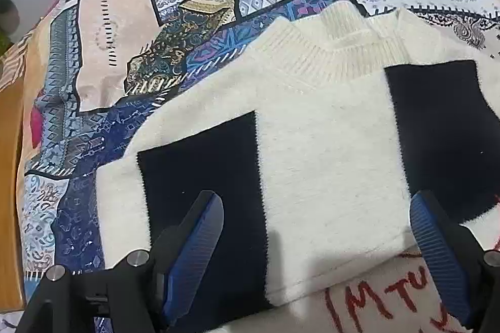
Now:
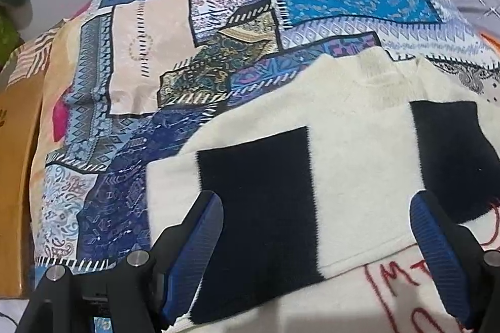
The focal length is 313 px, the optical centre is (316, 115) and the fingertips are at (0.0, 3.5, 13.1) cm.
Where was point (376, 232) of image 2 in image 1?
[344, 243]
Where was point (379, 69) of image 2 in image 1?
[346, 29]
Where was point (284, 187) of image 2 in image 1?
[229, 190]
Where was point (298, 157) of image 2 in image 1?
[245, 151]
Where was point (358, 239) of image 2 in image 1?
[321, 254]
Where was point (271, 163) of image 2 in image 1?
[214, 161]
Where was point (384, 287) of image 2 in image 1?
[347, 320]
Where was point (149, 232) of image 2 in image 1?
[101, 246]
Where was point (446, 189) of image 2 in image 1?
[438, 180]
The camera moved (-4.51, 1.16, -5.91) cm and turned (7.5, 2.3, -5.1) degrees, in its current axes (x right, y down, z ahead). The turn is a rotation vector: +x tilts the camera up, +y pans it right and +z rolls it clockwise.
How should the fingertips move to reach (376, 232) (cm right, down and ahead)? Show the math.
Same point in image 1: (344, 243)
Lens distortion: small
Without the rotation = (344, 243) rotated by (-7.5, -2.3, 5.1) degrees = (319, 295)
Parallax in y = 295 - 232 = 63 px
Pixels from centre = 295 - 115 = 180 px
Depth = (focal length * move down - pixels from centre * move ahead) / parallax = (313 * 1.16 - 180 * (-5.91)) / 63 = (363.08 - (-1063.8)) / 63 = 1426.88 / 63 = 22.6 cm
Right of the camera ~ 4.5 cm
Down from the camera ~ 9.0 cm
Offset = (right, down, depth) - fingertips = (4.5, 9.0, 22.6) - (0.0, 3.5, 13.1) = (4.5, 5.5, 9.5) cm
Between the fingers? no
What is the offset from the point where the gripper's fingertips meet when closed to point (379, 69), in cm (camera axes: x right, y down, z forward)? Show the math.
Same point in image 1: (346, 29)
Lens distortion: small
Without the rotation = (346, 29) rotated by (-7.5, -2.3, 5.1) degrees = (338, 74)
Parallax in x = 338 - 379 = -41 px
Pixels from centre = 338 - 316 = 22 px
Depth = (focal length * move right - pixels from centre * move ahead) / parallax = (313 * (-4.51) - 22 * (-5.91)) / (-41) = (-1411.63 - (-130.02)) / (-41) = -1281.61 / (-41) = 31.3 cm
Right of the camera = (x - centre x) * depth / focal length = (379 - 316) * 31.3 / 313 = 6.3 cm
Down from the camera = (y - centre y) * depth / focal length = (69 - 115) * 31.3 / 313 = -4.6 cm
Offset = (right, down, depth) - fingertips = (6.3, -4.6, 31.3) - (0.0, 3.5, 13.1) = (6.3, -8.1, 18.2) cm
Between the fingers? no
